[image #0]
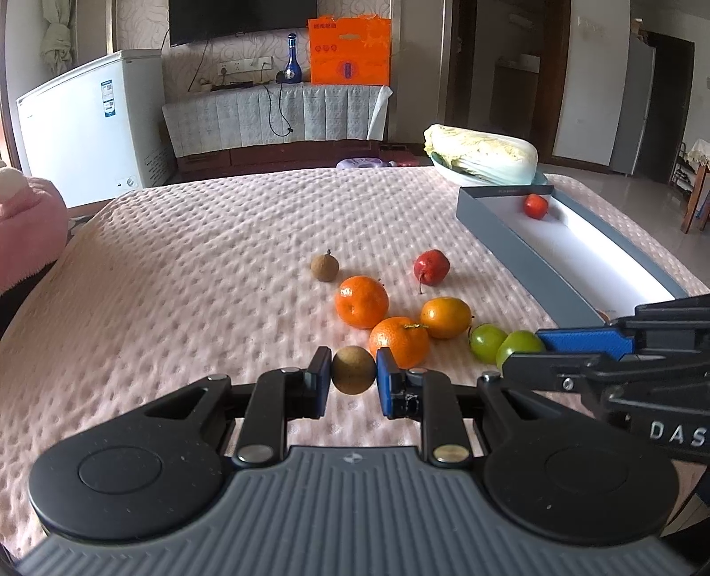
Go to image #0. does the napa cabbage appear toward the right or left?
Right.
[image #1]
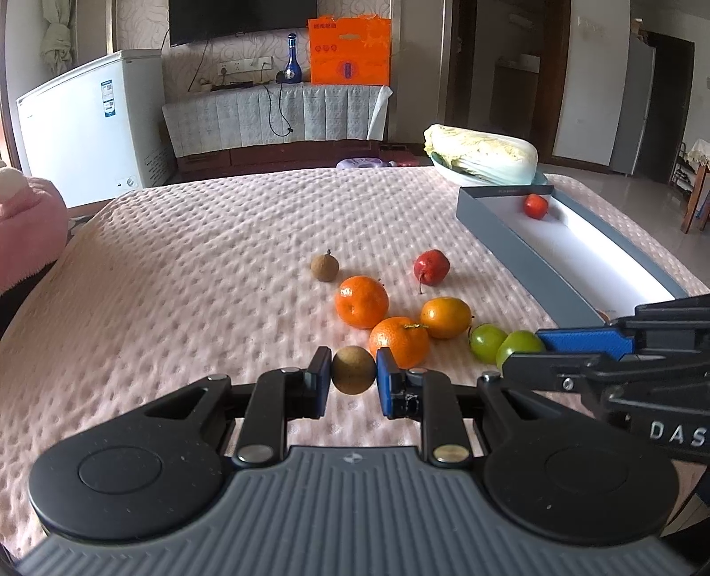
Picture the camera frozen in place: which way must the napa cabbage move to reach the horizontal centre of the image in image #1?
Left.
